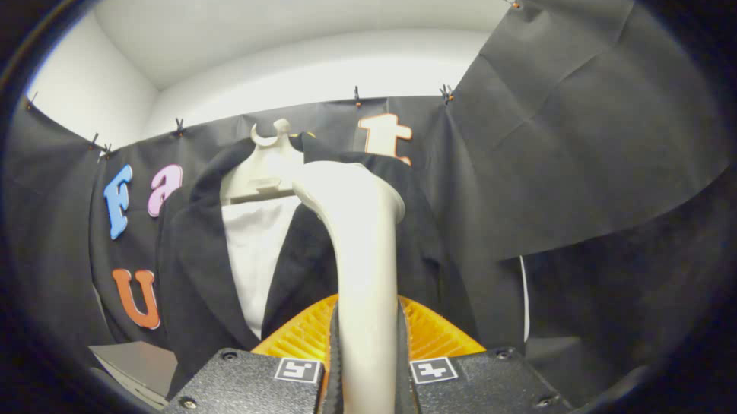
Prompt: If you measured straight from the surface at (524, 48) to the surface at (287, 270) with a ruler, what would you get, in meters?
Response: 0.762 m

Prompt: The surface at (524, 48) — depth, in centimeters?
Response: 40.4 cm

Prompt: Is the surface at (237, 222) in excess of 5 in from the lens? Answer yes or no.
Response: yes

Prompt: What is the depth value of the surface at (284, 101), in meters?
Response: 0.903 m

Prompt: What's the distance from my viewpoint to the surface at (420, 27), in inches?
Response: 44.2 in

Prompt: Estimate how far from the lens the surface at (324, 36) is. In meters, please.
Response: 1.115 m

